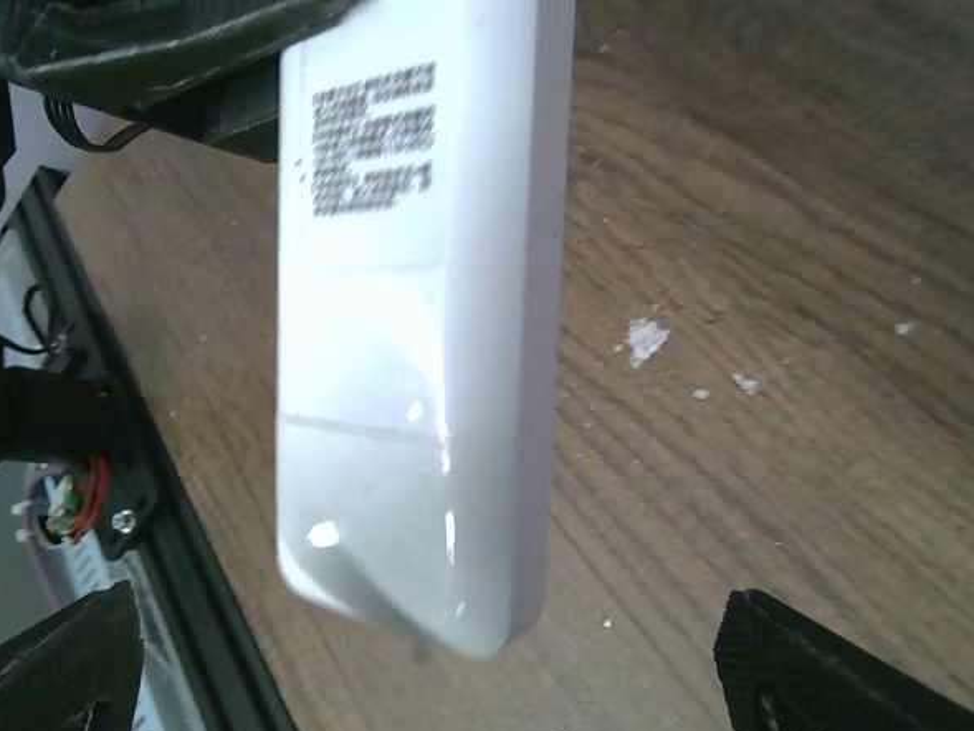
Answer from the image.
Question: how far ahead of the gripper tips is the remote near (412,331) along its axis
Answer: Roughly 24 millimeters

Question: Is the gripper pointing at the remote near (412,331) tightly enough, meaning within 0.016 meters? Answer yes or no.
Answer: No

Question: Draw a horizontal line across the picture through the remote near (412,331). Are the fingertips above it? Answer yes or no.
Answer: No

